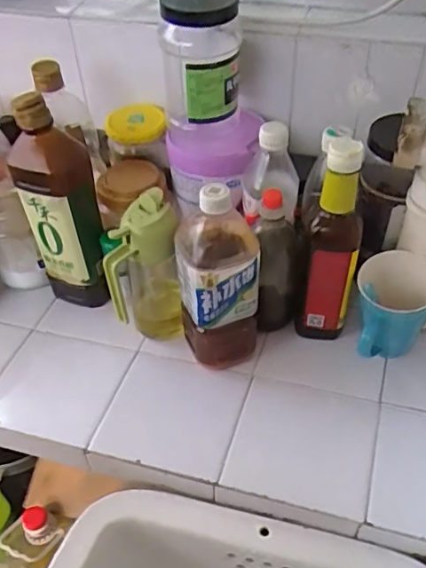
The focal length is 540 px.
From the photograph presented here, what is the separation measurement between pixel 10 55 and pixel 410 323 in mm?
650

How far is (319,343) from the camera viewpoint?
2.252 ft

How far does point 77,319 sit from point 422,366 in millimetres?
456

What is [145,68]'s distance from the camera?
2.674 feet

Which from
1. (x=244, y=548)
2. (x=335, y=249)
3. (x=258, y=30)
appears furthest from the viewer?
(x=258, y=30)

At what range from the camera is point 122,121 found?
753 mm

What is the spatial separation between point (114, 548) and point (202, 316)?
27.1 centimetres

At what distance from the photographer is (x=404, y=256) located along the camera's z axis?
61.4 centimetres

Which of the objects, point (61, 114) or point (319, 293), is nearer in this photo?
point (319, 293)

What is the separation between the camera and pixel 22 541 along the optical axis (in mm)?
948

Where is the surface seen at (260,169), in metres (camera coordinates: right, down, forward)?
(0.055, -0.131, 0.657)

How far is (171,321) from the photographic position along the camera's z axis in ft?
2.302

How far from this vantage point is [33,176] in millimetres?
626

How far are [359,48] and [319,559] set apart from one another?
56.2cm

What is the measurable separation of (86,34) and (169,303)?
36.1 cm

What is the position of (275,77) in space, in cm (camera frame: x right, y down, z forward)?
(7.7, -25.1, 70.9)

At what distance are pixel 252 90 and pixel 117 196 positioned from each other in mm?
216

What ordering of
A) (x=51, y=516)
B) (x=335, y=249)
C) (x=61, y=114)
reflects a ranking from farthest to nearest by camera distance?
(x=51, y=516) > (x=61, y=114) > (x=335, y=249)

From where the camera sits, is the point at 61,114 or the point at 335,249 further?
the point at 61,114

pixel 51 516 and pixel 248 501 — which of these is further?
pixel 51 516

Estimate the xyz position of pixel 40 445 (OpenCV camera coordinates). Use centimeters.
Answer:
(-19.9, 18.6, 60.8)

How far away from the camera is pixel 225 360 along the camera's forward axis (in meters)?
0.648

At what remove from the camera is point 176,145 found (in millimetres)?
706
